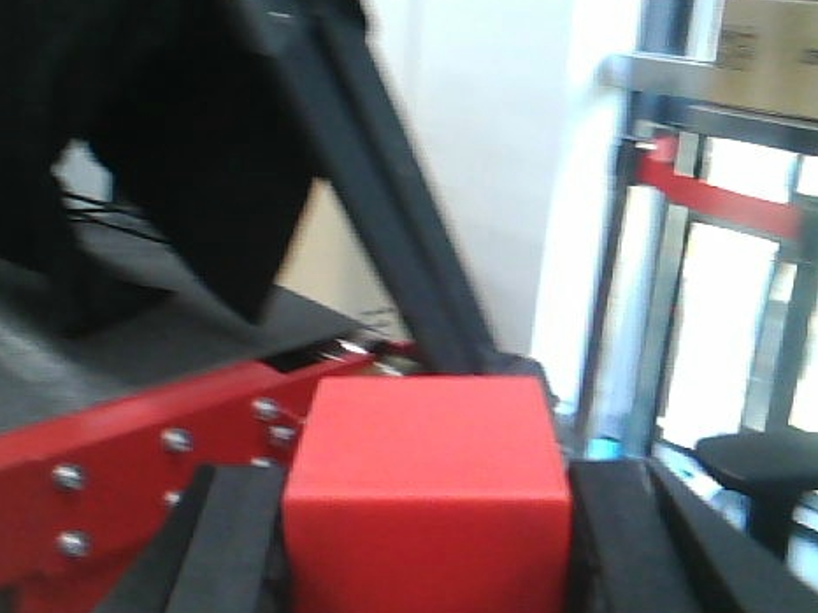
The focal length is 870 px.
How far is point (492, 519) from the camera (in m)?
0.094
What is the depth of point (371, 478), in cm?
9.6
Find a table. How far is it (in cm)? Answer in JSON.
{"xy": [118, 471], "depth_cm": 59.4}
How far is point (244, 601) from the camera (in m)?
0.082
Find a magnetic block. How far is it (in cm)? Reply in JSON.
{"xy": [429, 548], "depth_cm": 9.4}
